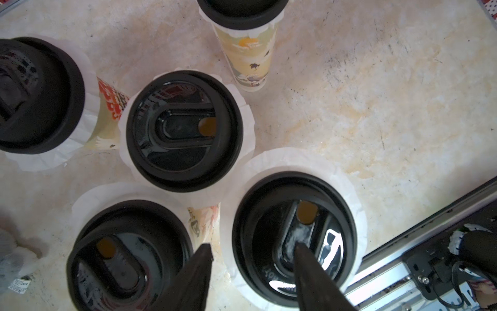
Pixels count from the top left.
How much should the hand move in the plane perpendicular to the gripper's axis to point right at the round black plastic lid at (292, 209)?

3 centimeters right, then 0 centimeters up.

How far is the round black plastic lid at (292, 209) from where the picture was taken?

Around 12 centimeters.

